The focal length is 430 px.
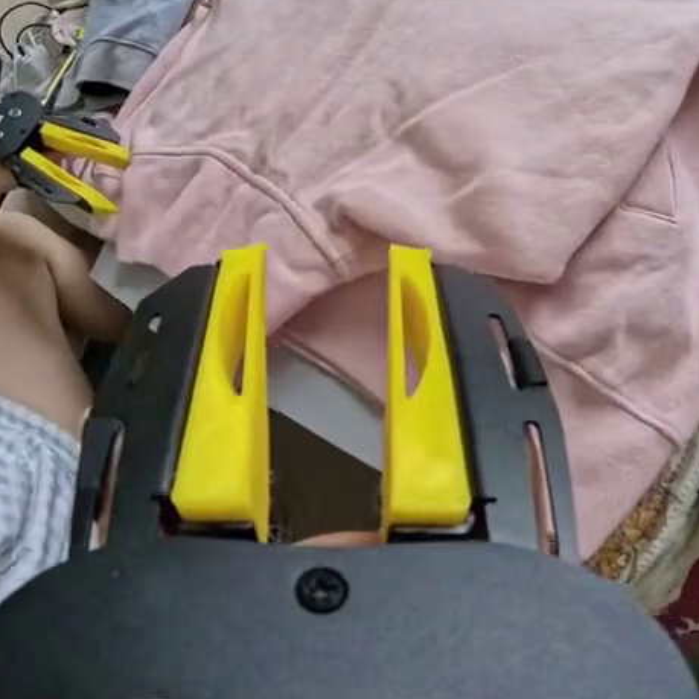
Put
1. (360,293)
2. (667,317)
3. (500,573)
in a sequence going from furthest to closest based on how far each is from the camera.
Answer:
(360,293) → (667,317) → (500,573)

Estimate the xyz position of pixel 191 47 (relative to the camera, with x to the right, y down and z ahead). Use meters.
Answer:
(-0.291, -0.539, 0.622)

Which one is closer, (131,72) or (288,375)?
(288,375)

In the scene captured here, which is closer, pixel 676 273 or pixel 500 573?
pixel 500 573

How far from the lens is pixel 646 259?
30.4cm

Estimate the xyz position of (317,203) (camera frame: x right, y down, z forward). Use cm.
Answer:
(-3.4, -15.5, 44.2)

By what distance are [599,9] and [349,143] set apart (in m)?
0.34

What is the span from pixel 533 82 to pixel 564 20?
0.10 metres

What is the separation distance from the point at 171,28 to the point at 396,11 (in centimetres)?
57.0

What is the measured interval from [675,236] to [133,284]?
66.8cm

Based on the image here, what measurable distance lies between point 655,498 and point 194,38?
0.96 meters

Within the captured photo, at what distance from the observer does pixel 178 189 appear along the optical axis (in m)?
0.54

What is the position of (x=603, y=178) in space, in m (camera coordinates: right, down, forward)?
(0.226, -0.139, 0.321)

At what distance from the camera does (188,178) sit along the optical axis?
20.98 inches

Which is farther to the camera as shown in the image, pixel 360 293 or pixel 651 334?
pixel 360 293

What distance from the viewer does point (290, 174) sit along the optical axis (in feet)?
1.57

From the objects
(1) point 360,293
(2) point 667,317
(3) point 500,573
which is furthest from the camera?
(1) point 360,293

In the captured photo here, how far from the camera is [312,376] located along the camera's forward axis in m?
0.44

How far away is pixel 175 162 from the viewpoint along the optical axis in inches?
21.27

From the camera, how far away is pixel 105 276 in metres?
0.61

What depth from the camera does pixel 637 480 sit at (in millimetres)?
307

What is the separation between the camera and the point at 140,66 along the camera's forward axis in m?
0.71

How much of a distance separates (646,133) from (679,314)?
17.0 cm
